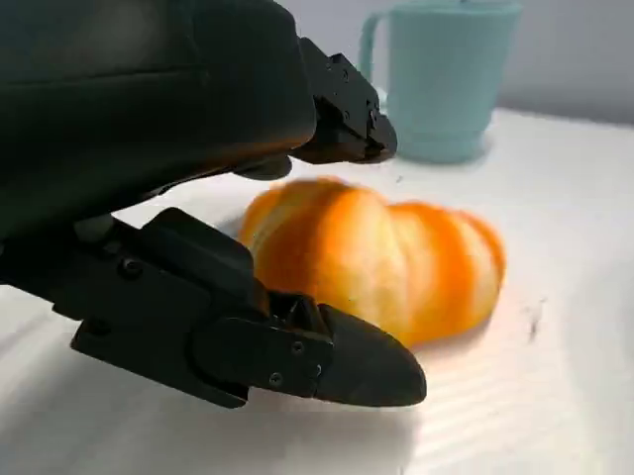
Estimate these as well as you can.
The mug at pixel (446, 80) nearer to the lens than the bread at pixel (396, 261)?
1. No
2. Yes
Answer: 1
